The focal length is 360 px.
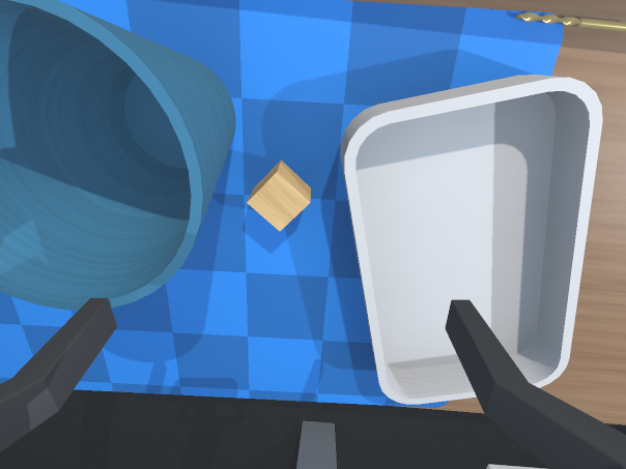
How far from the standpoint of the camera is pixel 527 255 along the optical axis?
0.721ft

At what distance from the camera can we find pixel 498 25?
17.0cm

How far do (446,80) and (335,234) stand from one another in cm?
10.0

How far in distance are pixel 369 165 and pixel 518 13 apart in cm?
9.5

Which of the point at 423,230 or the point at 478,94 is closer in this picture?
the point at 478,94

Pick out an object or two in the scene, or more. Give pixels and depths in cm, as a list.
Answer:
- cup (88, 152): 15.9 cm
- cube (280, 196): 18.3 cm
- tray (472, 225): 21.1 cm

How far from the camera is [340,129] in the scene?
191mm

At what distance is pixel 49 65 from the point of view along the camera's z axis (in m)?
0.125

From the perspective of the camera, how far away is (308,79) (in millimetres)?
180

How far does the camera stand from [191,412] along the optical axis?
1.483 m

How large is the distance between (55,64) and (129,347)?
196 millimetres

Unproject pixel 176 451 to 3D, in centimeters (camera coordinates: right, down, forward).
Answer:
(-59.8, 95.5, 159.4)

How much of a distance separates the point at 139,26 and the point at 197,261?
12.8cm

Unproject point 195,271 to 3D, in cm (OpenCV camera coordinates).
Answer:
(-7.5, 2.4, 23.0)

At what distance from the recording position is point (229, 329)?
25.0 centimetres

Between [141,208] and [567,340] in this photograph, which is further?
[567,340]

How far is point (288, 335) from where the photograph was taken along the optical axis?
25.2 centimetres
